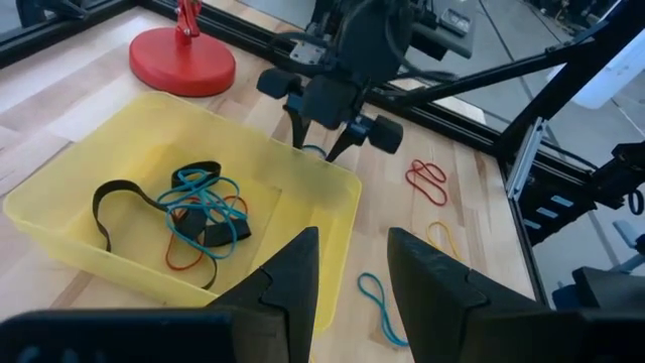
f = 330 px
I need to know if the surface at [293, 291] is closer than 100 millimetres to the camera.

yes

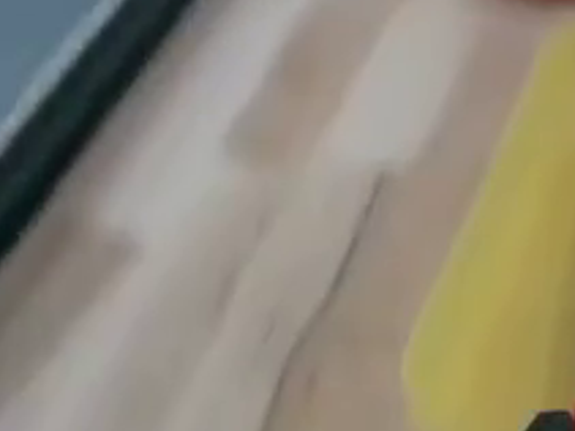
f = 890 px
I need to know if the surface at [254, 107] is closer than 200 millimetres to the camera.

no

